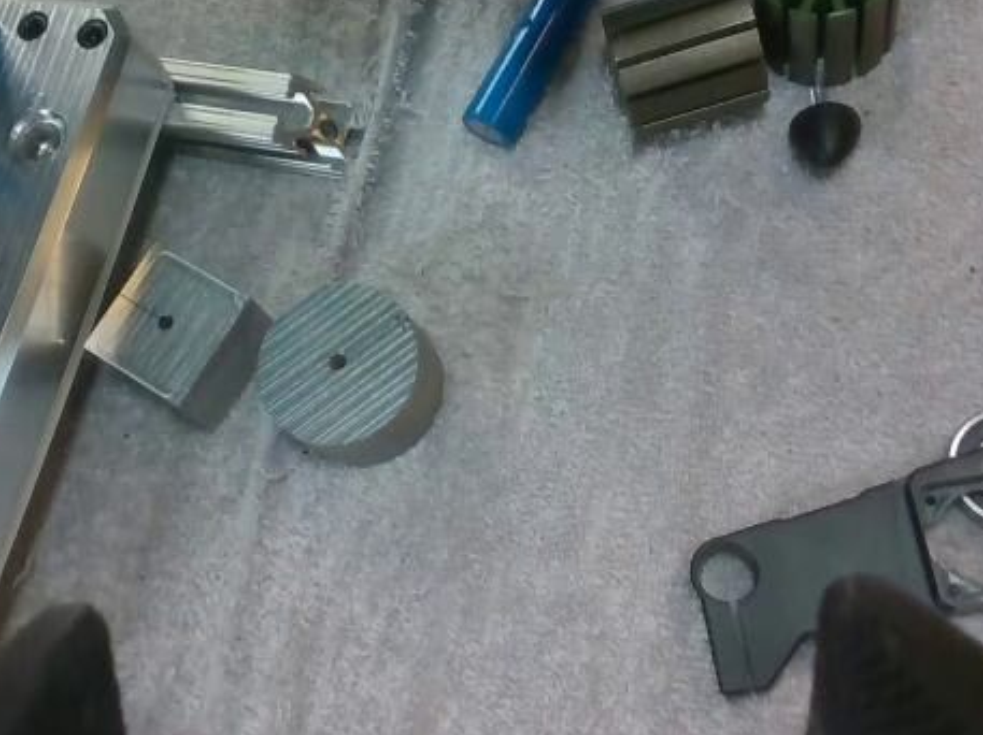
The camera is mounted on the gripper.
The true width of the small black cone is 0.8 inches.
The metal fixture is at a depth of 15.0 inches.
